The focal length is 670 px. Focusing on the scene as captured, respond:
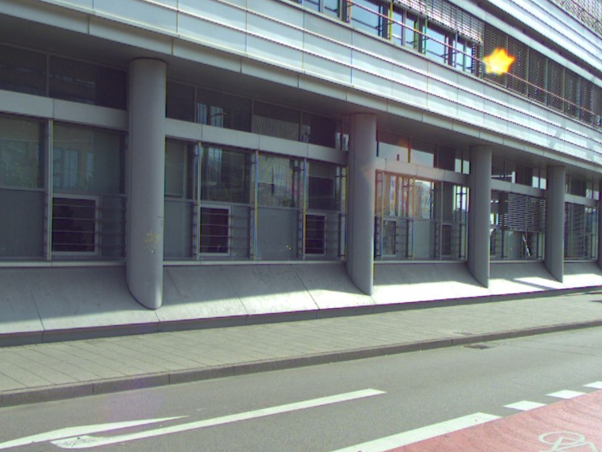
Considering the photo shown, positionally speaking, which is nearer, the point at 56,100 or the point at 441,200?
the point at 56,100

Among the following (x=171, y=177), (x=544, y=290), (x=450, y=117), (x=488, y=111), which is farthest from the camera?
(x=544, y=290)

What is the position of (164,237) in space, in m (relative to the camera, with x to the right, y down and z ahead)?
(-2.28, 0.18, 10.85)

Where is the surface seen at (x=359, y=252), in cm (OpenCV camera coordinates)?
(125, 58, 1509)

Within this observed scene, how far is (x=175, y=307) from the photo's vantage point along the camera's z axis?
1090 centimetres

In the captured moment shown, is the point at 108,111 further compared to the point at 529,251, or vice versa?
the point at 529,251

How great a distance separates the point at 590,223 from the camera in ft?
97.5

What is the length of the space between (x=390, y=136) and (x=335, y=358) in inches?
341

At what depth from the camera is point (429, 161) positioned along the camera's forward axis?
18881 mm

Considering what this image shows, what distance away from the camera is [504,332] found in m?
13.2

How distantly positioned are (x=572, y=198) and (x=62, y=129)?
2179 cm

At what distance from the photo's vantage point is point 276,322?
1236 centimetres

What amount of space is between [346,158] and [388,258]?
282cm

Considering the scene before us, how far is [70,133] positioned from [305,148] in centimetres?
535

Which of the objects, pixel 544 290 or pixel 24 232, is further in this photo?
pixel 544 290

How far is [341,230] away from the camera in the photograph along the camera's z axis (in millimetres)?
15721

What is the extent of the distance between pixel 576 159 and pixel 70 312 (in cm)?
1971

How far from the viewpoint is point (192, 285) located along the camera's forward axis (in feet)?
38.0

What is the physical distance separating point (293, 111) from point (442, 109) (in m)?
4.14

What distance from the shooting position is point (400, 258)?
1723 centimetres

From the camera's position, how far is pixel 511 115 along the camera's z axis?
19.5 metres

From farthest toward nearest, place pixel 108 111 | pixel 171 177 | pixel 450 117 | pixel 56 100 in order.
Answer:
pixel 450 117 → pixel 171 177 → pixel 108 111 → pixel 56 100

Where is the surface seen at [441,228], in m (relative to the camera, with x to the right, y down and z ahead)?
(3.91, 0.09, 19.59)
